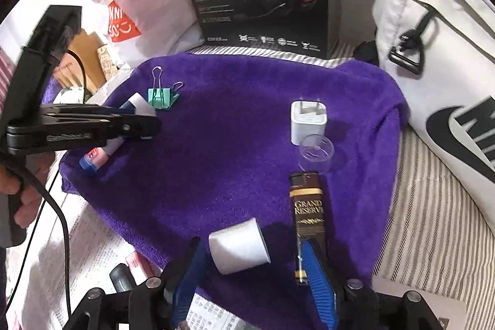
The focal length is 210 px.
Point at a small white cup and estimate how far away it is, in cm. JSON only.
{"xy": [240, 250], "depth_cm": 11.8}
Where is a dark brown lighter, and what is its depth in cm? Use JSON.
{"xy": [308, 216], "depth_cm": 13.6}
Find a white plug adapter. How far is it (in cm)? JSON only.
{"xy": [308, 120], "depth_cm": 15.1}
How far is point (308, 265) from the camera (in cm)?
10.6
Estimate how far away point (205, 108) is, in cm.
21.6
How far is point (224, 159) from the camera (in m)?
0.181
